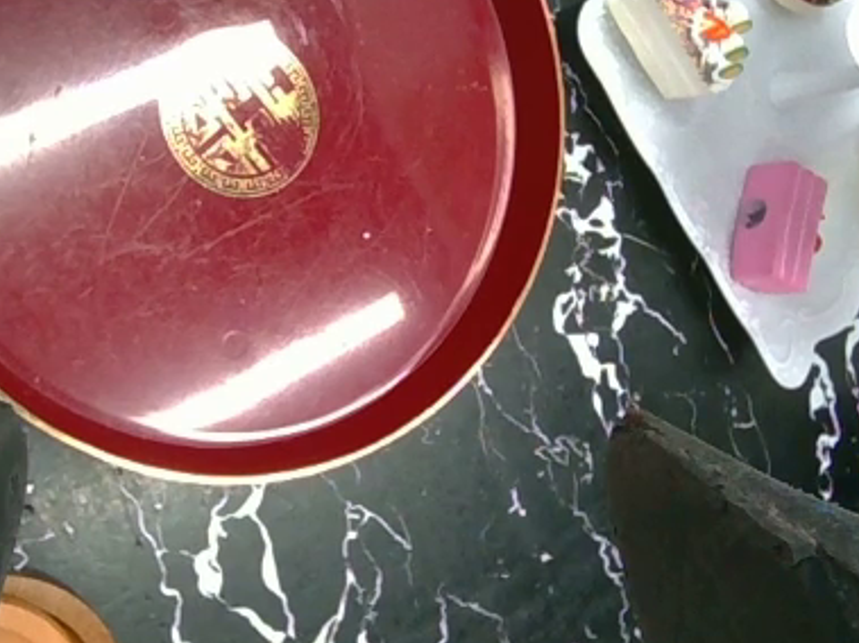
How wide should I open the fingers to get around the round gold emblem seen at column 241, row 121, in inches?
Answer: Around 2.7 inches, I'd say.
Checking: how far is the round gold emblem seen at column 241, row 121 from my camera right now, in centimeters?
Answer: I'd say 41.1 centimeters.
